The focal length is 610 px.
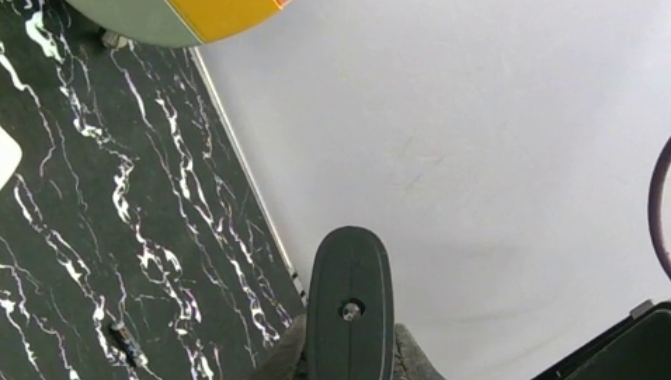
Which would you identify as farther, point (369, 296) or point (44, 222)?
point (44, 222)

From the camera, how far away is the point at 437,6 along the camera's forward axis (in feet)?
2.40

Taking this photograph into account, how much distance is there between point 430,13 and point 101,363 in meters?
0.53

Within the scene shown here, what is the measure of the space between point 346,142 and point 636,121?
1.165 feet

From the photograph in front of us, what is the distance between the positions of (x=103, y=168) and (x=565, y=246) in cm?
56.0

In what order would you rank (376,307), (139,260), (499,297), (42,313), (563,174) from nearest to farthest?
(376,307) < (42,313) < (139,260) < (563,174) < (499,297)

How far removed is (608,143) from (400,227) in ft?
0.93

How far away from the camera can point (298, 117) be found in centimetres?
81.9

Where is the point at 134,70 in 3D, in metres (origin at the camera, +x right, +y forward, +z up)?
(-0.200, 0.627, 0.117)

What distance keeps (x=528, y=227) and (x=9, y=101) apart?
0.60 metres

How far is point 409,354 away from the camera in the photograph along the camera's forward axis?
0.11 meters

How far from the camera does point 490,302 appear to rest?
0.83m

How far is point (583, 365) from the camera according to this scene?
0.21 meters

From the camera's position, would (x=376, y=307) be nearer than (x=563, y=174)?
Yes

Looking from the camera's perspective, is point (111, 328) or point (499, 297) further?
point (499, 297)

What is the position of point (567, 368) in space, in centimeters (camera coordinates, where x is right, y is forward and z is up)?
(8.8, 22.0, -6.7)

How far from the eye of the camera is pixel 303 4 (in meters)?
0.77

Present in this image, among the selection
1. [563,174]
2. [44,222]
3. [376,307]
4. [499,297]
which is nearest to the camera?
[376,307]

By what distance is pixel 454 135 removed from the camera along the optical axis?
0.77 metres

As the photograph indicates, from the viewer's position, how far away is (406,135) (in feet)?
2.58

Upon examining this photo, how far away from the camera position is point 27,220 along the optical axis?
44.3cm

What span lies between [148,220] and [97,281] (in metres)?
0.10

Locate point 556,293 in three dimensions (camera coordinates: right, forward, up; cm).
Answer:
(29.9, 79.8, -14.0)
